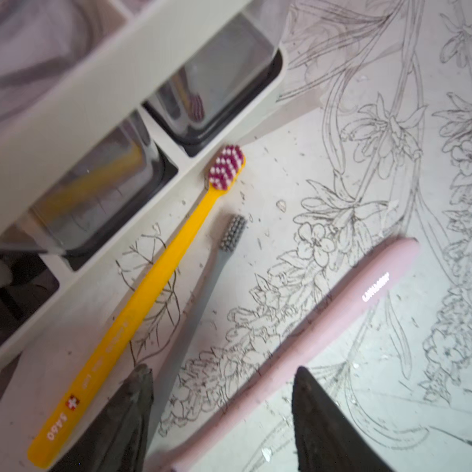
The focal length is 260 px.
**Question:** How do I reposition the tool tip sideways and up or down so it's aimed at the yellow toothbrush @ column 228, row 164? No need to be exact.
**Answer:** right: 0.00 metres and up: 0.06 metres

**Question:** my fingertips and the grey toothbrush @ column 170, row 367, less than 0.073 metres apart?
**Answer:** yep

**Question:** what is distance of the yellow toothbrush @ column 228, row 164 to the camera
No need to be exact.
**Answer:** 0.13 metres

**Question:** Sideways, where's the pink toothbrush @ column 388, row 264 compared to the fingertips? No need to be exact.
**Answer:** right: 0.09 metres

